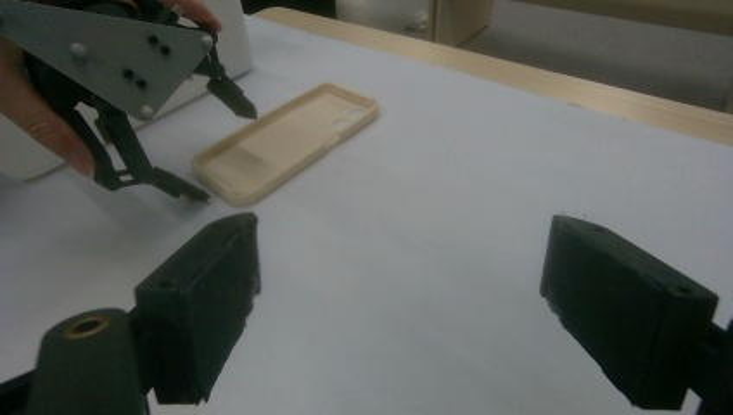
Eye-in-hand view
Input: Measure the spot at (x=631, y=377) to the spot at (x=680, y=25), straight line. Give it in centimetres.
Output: 170.1
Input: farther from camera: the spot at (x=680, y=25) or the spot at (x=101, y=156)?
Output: spot at (x=680, y=25)
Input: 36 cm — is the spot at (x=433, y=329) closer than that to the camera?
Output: yes
